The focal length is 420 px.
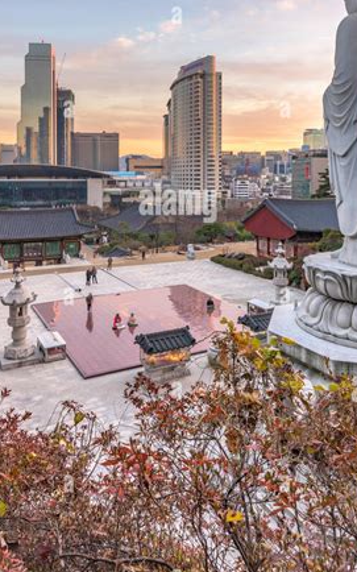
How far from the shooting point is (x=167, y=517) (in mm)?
2331

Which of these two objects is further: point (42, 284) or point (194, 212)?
point (194, 212)

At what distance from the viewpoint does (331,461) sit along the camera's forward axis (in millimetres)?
1985

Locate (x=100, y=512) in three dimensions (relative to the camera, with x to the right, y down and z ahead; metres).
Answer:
(-0.44, 1.25, 2.56)

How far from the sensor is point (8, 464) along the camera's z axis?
118 inches

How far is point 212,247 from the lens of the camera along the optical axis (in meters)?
30.5

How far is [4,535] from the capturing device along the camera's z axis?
8.23ft

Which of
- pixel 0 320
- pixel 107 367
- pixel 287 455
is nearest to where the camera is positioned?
pixel 287 455

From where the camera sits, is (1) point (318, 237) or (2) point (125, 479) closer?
(2) point (125, 479)

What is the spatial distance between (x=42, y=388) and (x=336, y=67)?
860cm

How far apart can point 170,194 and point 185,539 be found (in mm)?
36020

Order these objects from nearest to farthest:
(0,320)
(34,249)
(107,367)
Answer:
(107,367), (0,320), (34,249)

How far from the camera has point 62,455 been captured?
2879mm

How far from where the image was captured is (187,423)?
2605 millimetres

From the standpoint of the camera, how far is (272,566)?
6.36 feet

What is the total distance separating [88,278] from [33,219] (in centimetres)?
832

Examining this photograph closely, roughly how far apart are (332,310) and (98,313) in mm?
11132

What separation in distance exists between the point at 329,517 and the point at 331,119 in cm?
581

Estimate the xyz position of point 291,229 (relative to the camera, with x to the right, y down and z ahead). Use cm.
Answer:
(594, -303, 2206)

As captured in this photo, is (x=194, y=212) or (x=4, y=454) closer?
(x=4, y=454)

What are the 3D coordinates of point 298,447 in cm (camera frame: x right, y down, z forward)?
(58, 76, 216)

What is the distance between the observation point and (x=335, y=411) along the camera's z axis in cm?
242

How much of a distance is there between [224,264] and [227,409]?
21852 millimetres
